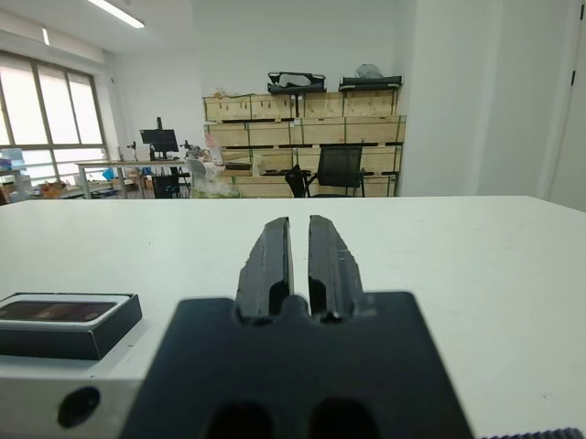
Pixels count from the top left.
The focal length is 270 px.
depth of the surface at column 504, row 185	2338 millimeters
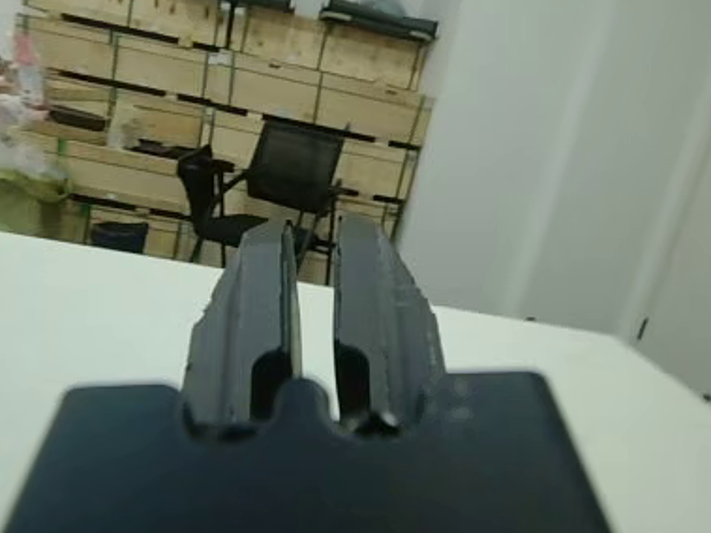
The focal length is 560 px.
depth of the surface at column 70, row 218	2574 millimeters
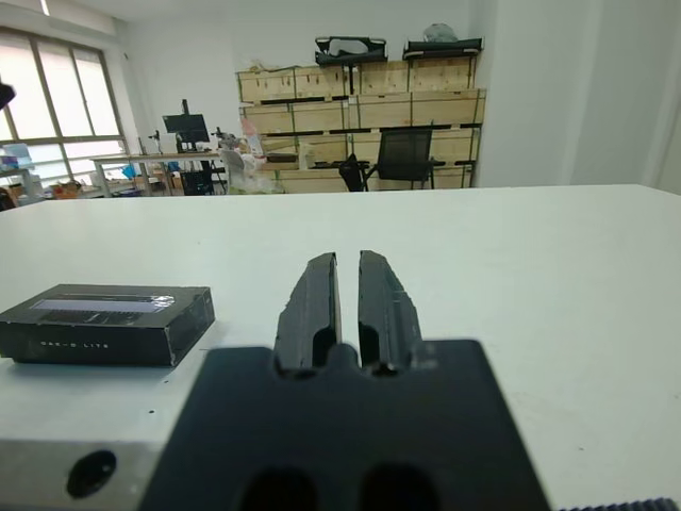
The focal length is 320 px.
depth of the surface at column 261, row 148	3016 millimeters
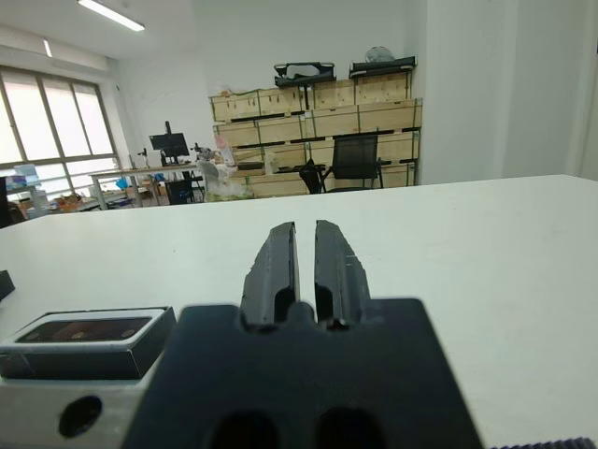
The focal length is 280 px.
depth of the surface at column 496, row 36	2043 millimeters
